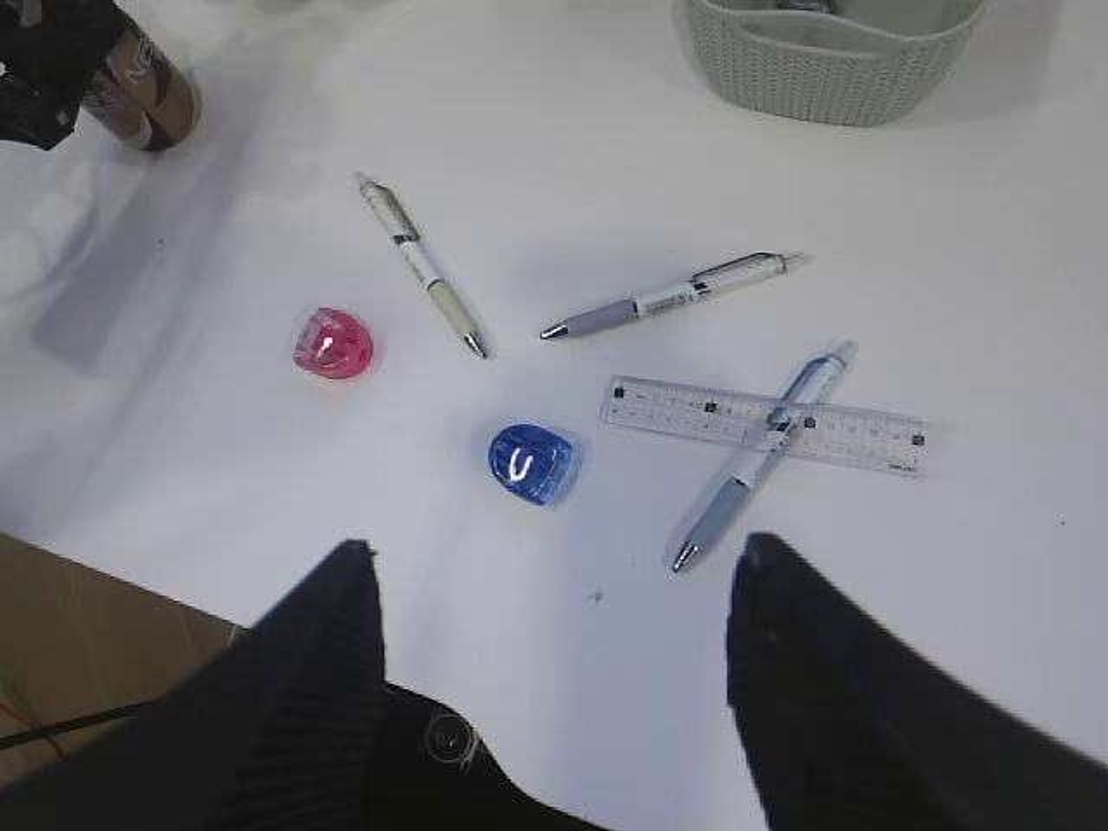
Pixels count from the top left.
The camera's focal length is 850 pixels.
Query: Let me know whether the blue pencil sharpener exceeds 1.3 in in width. True or false?
Result: True.
Query: How far is the blue pencil sharpener located at (528,457) away from the beige pen located at (383,199), in inches? No need to be exact.
Result: 7
Query: Given the blue pencil sharpener and the beige pen located at (383,199), return the one farther from the camera.
Result: beige pen
